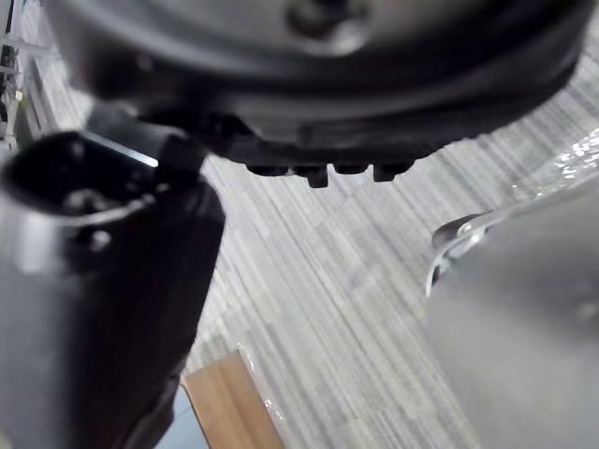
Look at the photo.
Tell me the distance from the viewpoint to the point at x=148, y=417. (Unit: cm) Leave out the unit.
6.5
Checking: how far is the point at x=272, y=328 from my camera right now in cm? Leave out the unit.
98.1
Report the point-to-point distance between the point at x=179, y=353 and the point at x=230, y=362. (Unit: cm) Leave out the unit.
108.7
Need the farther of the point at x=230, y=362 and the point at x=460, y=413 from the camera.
point at x=230, y=362
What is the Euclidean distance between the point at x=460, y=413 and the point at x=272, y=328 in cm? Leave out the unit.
57.9
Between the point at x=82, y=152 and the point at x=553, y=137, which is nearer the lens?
point at x=82, y=152
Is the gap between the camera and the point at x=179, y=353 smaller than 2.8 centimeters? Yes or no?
No
